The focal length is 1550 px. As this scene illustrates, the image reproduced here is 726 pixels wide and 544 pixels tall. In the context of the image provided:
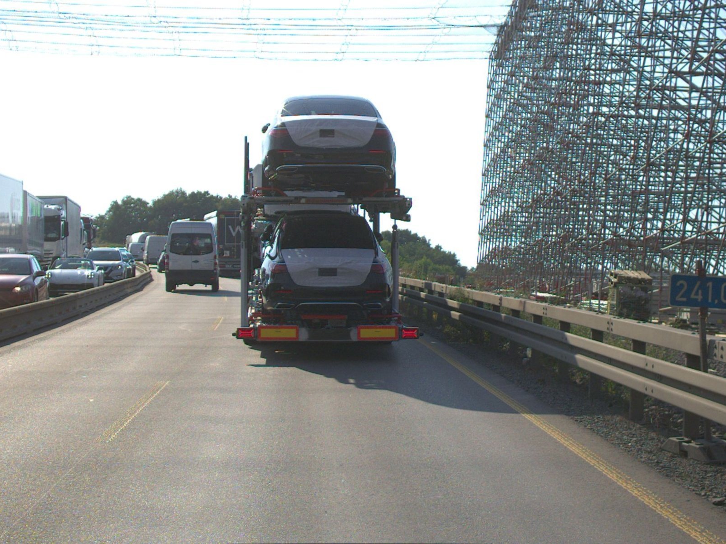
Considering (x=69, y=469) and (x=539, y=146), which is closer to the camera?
(x=69, y=469)

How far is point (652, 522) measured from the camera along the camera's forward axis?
8.83m

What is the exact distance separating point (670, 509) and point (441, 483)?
65.9 inches

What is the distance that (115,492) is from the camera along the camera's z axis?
9722mm

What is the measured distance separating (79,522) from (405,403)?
7413 millimetres

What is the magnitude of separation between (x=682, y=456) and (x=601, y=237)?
1705 inches

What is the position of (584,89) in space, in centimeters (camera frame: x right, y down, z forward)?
(850, -698, 5983)

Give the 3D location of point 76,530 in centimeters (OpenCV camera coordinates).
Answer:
(-154, 138, 837)

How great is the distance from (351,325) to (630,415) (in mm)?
8510

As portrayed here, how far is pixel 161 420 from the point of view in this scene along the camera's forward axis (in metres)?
14.0

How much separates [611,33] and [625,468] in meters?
42.8

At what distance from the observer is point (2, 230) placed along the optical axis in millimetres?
46827

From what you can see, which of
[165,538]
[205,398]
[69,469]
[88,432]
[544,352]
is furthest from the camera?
[544,352]

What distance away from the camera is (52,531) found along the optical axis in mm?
8418

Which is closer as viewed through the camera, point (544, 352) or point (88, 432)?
point (88, 432)

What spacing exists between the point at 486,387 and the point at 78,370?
5.29 metres

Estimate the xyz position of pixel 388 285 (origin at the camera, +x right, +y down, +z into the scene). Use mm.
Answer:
(339, 189, 21041)

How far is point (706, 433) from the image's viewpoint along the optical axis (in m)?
12.4

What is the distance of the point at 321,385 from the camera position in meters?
17.9

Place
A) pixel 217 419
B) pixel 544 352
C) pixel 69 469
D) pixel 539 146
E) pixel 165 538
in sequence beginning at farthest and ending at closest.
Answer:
pixel 539 146 → pixel 544 352 → pixel 217 419 → pixel 69 469 → pixel 165 538

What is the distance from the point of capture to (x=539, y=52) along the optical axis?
7830 centimetres

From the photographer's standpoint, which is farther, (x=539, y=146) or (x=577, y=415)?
(x=539, y=146)

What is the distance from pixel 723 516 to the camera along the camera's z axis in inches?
358
